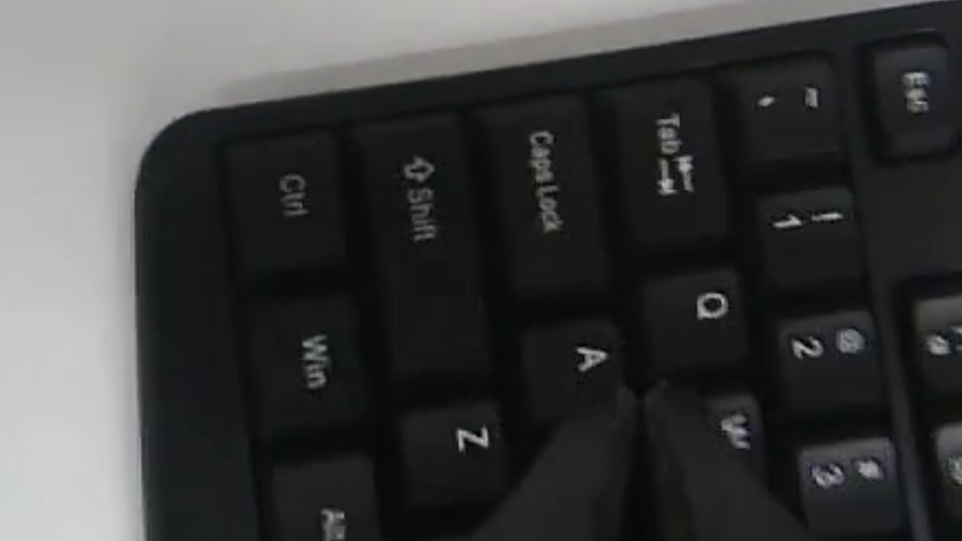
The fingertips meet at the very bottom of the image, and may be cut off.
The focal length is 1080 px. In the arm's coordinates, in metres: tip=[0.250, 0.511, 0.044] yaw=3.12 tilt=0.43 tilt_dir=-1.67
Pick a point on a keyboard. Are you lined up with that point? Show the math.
Keyboard: at (791, 221)
Going straight down, the gripper lands at: (614, 446)
Gap right in the picture ≈ 0.025 m
Gap up in the picture ≈ 0.037 m
Picture right, in the arm's axes = (cos(yaw), sin(yaw)) = (cos(3.12), sin(3.12)) = (-1.000, 0.022)
Picture up, in the arm's axes = (-sin(yaw), cos(yaw)) = (-0.022, -1.000)
Move = gap right · picture right + gap up · picture up = 0.025 · (-1.000, 0.022) + 0.037 · (-0.022, -1.000) = (-0.026, -0.036) m
Goal = tip + move = (0.250, 0.511) + (-0.026, -0.036) = (0.224, 0.475) m
Distance to move = √((-0.026)² + (-0.036)²) = 0.044 m
Lined up (within 0.02 m)? 0.044 ≥ 0.02, so no
